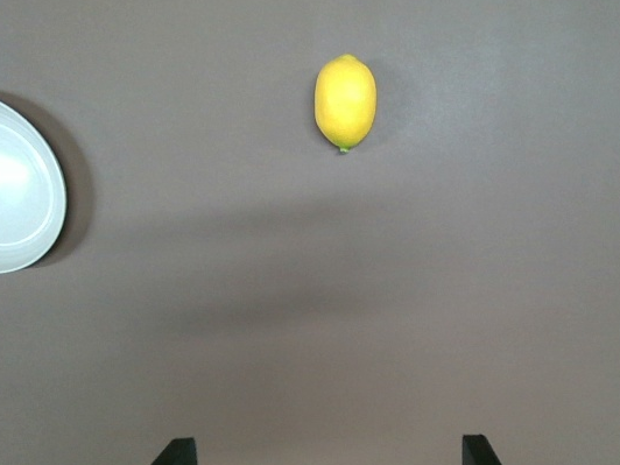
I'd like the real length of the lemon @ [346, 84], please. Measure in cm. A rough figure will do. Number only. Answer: 9
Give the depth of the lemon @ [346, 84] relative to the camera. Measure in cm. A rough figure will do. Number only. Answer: 43
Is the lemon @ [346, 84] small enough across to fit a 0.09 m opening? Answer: yes
